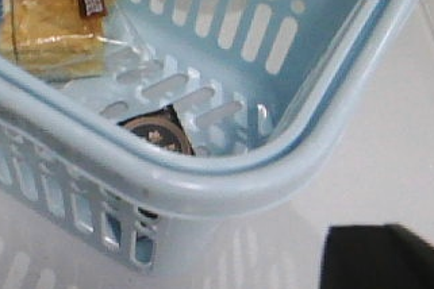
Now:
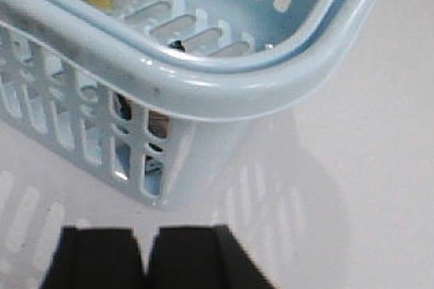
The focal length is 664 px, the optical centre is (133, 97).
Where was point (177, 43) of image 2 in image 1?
[169, 107]
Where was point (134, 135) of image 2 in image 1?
[124, 213]
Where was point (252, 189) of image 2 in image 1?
[243, 256]
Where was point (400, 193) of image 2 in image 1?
hidden
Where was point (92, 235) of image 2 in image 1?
on the gripper
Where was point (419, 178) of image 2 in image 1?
hidden
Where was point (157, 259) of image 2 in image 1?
on the gripper
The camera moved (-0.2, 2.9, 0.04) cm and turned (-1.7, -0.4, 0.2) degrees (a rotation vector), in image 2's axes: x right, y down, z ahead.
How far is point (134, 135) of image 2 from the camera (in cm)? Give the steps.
Same point in image 1: (124, 213)
Lens distortion: small
With the camera's turn undone = (124, 213) rotated by (1.7, 0.4, -0.2) degrees = (129, 193)
Shift in y = 193 − 135 = 58 px
Pixels from centre = 193 − 97 = 96 px
Depth = (focal length × move down − pixels from centre × move ahead) / shift = (664 × 2.9 − 96 × 0.04) / 58 = (1925.6 − 3.84) / 58 = 1921.76 / 58 = 33.1 cm
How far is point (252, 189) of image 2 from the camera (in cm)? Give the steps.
Same point in image 1: (243, 256)
Lens distortion: small
With the camera's turn undone = (243, 256) rotated by (1.7, 0.4, -0.2) degrees = (248, 235)
Shift in y = 235 − 189 = 46 px
Pixels from centre = 235 − 97 = 138 px
Depth = (focal length × move down − pixels from centre × move ahead) / shift = (664 × 2.9 − 138 × 0.04) / 46 = (1925.6 − 5.52) / 46 = 1920.08 / 46 = 41.7 cm
